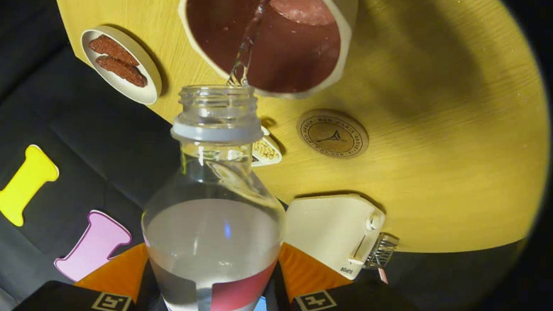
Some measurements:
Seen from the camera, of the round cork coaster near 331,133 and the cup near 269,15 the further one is the round cork coaster.
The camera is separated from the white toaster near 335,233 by 357 mm.
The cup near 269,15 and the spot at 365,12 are 80 mm apart.
